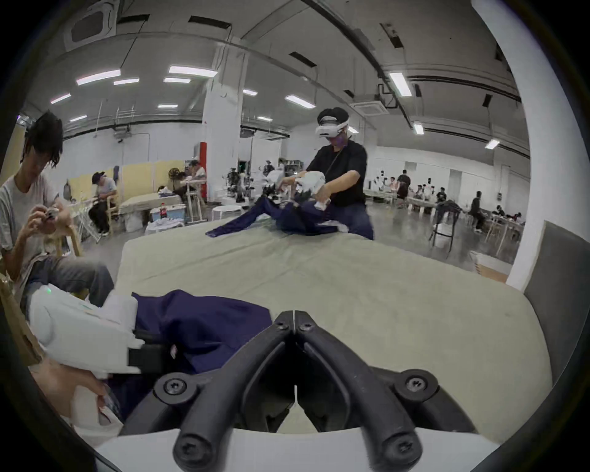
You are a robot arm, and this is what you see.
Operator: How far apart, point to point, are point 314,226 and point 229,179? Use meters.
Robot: 3.27
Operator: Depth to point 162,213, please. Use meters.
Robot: 1.13
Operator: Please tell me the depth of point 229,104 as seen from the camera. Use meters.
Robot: 3.57
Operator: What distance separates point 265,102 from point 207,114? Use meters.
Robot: 5.98
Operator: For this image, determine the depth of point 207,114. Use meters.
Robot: 3.53
